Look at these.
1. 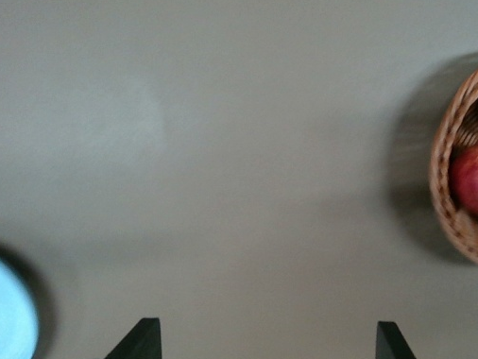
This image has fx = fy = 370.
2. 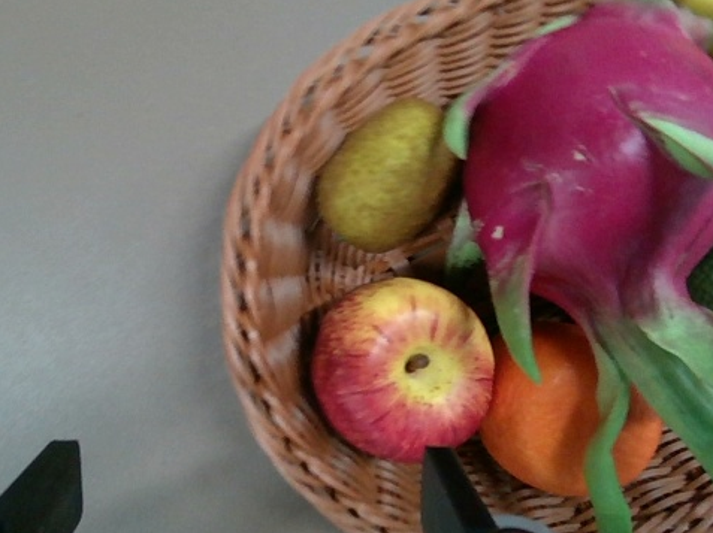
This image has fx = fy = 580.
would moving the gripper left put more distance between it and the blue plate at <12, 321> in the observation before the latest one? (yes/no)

no

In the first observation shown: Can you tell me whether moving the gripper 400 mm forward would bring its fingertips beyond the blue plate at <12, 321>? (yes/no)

yes

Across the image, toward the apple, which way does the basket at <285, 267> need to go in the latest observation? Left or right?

right

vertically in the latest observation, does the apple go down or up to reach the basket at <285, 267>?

up

